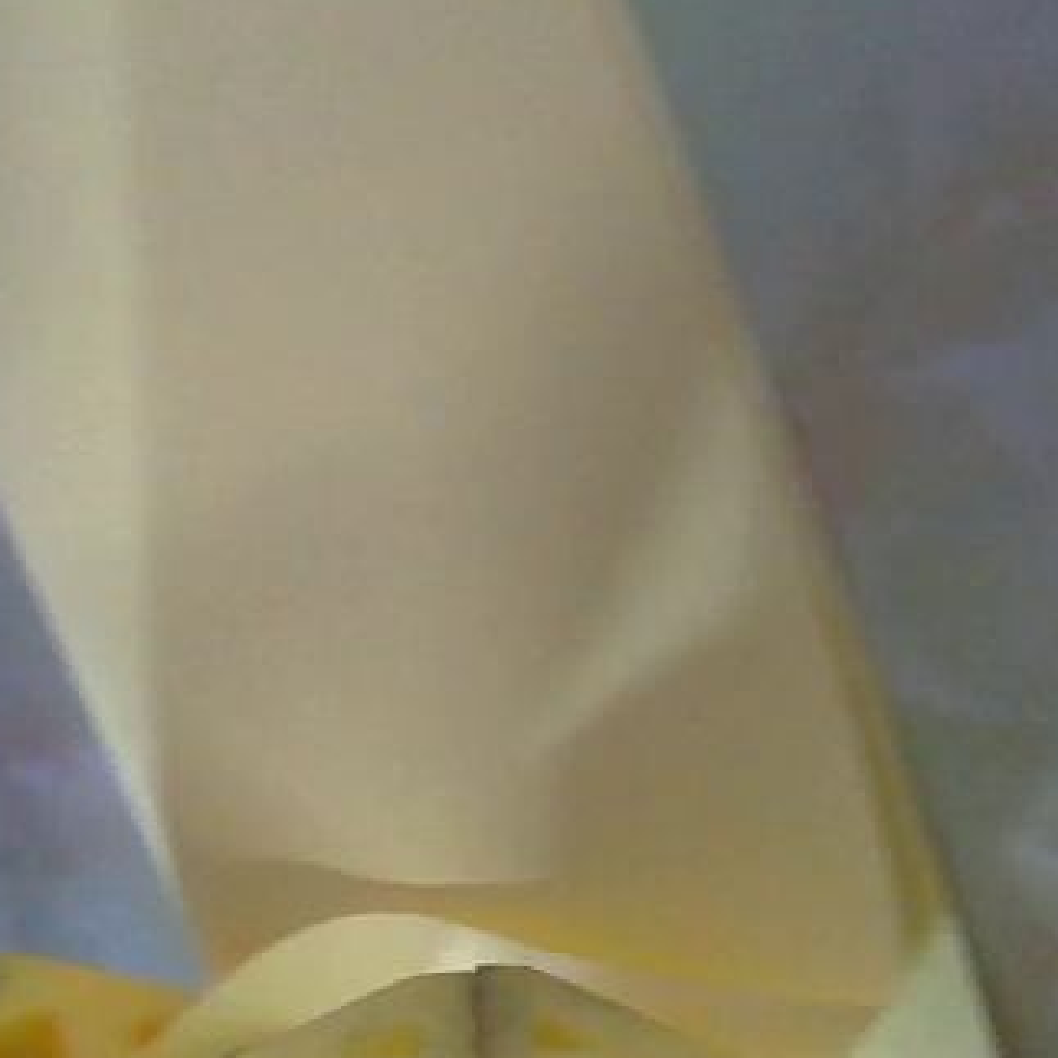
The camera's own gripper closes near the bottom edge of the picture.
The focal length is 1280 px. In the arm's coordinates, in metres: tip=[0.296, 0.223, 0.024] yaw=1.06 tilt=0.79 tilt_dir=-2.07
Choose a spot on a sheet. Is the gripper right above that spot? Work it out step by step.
Sheet: pixel (348, 404)
Where the gripper would land: (571, 961)
Gap right in the image ≈ -0.022 m
Gap up in the image ≈ 0.041 m
Image right, in the arm's axes = (cos(yaw), sin(yaw)) = (cos(1.06), sin(1.06)) = (0.489, 0.872)
Image up, in the arm's axes = (-sin(yaw), cos(yaw)) = (-0.872, 0.489)
Move = gap right × image right + gap up × image up = -0.022 × (0.489, 0.872) + 0.041 × (-0.872, 0.489) = (-0.047, 0.001) m
Target = tip + move = (0.296, 0.223) + (-0.047, 0.001) = (0.249, 0.224) m
Length of the move = √((-0.047)² + 0.001²) = 0.047 m
Lined up (within 0.02 m)? 0.047 ≥ 0.02, so no
